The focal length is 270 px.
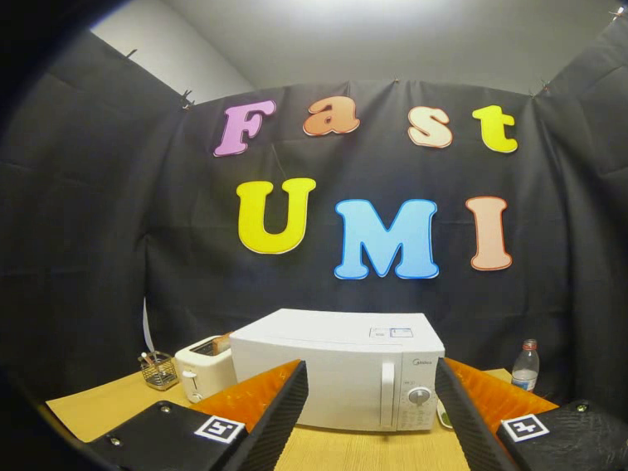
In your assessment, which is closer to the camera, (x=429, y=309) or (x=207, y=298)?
(x=429, y=309)

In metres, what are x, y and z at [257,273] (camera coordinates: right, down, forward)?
(-0.210, 0.153, 0.974)

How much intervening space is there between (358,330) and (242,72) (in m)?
3.226

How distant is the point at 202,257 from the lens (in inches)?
40.82

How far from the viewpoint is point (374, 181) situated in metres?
0.938

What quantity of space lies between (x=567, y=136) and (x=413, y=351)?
3.540 feet

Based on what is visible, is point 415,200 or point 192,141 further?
point 192,141

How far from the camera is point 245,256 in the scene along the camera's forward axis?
999mm

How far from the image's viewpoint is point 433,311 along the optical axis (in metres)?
0.776

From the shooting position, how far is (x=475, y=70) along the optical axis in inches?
62.51

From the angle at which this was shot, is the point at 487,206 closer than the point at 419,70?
Yes

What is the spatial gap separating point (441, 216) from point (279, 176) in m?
0.631

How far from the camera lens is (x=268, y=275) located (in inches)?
37.89

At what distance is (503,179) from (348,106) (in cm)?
72.9

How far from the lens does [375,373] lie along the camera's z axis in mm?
384

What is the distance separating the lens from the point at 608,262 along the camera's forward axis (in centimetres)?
45.2

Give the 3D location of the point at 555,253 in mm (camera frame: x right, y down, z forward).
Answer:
(811, 53, 655)

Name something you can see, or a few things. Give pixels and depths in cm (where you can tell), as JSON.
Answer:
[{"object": "microwave", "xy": [338, 368], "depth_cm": 40.3}, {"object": "wire basket", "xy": [158, 371]}, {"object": "white toaster", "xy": [203, 368], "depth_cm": 48.0}, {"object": "knob", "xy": [419, 395], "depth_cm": 35.1}, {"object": "upright handle", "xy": [387, 395], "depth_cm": 36.6}, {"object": "small plastic bottle", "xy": [525, 366], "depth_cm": 34.9}]
